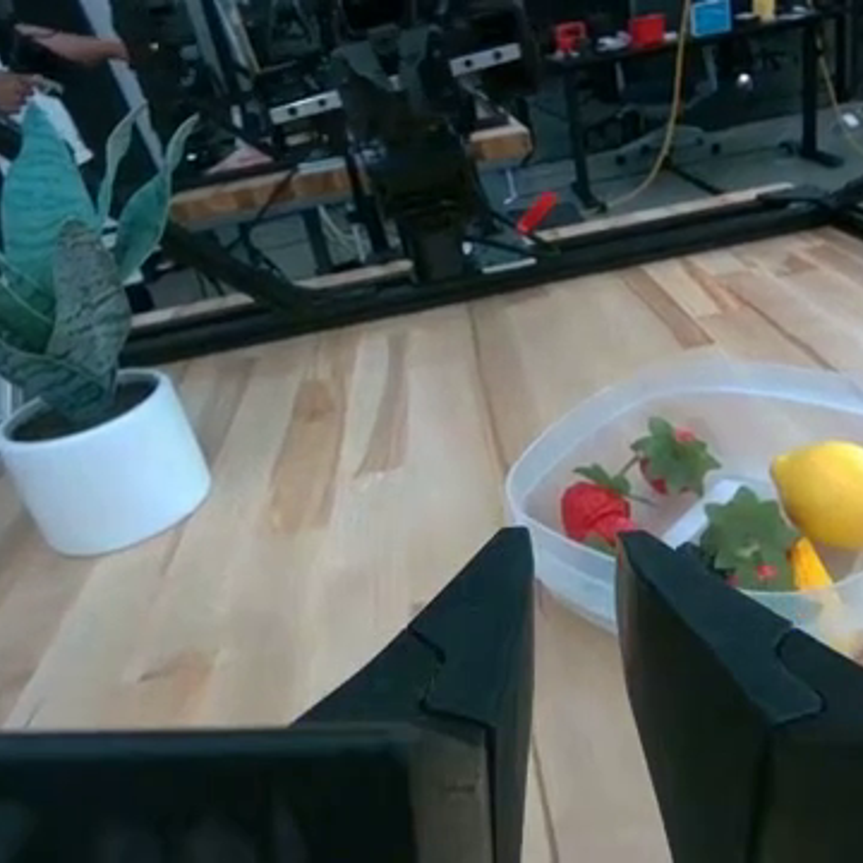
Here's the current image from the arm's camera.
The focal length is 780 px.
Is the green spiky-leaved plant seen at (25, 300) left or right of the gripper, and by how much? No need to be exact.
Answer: 27 cm to the left
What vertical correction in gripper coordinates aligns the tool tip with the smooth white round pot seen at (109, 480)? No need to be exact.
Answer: 12 cm down
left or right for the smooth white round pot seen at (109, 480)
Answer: left
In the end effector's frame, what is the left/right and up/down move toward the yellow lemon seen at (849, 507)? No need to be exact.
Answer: 12 cm to the right, 8 cm down
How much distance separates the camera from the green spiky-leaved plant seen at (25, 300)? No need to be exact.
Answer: approx. 41 cm
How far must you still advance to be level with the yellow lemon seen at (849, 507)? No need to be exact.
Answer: approx. 18 cm
